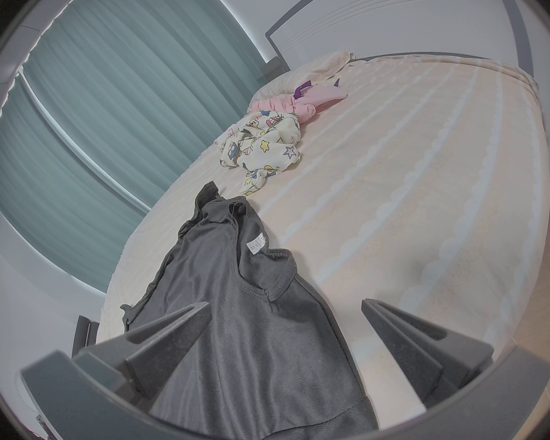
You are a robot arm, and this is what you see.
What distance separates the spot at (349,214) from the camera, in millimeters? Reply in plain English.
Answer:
The camera is 183 mm from the spot at (349,214).
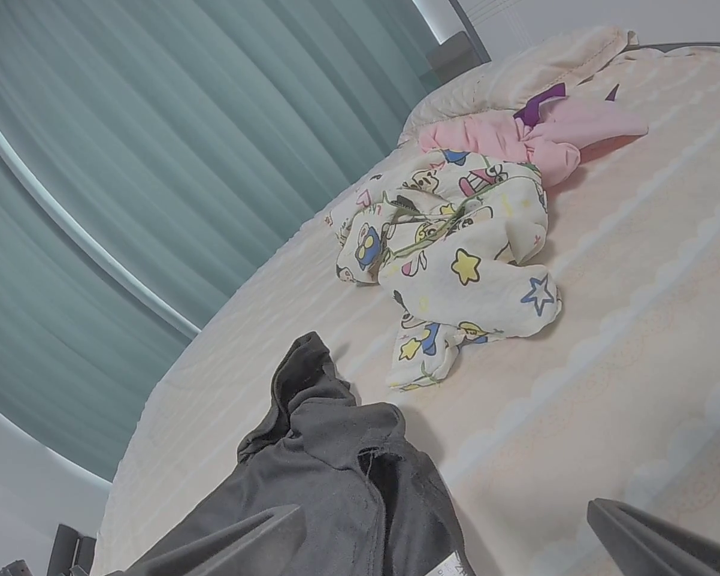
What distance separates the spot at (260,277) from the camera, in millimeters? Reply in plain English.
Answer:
The camera is 1023 mm from the spot at (260,277).
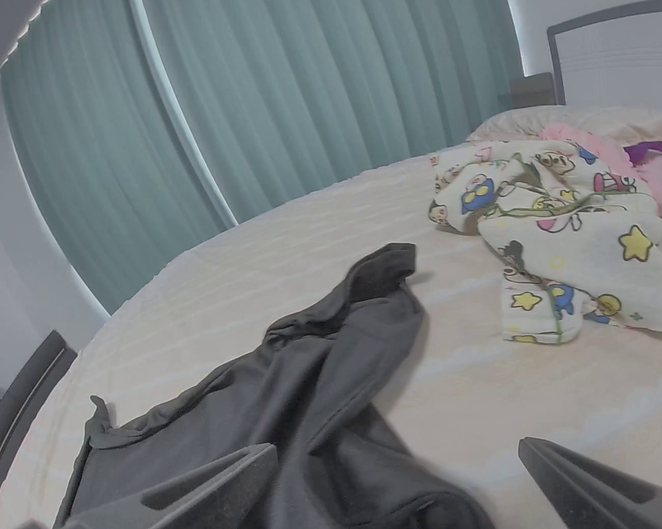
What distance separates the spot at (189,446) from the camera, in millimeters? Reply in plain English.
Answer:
The camera is 189 mm from the spot at (189,446).
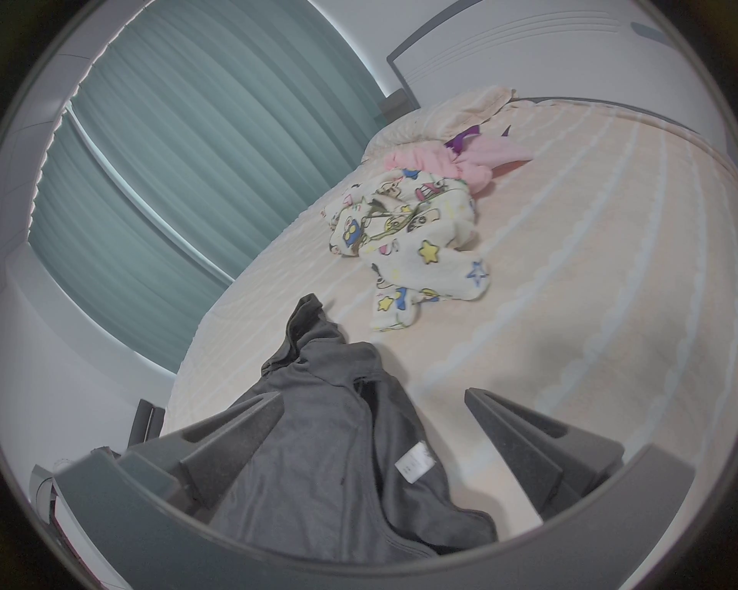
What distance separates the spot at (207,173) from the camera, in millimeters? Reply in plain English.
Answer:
The camera is 966 mm from the spot at (207,173).
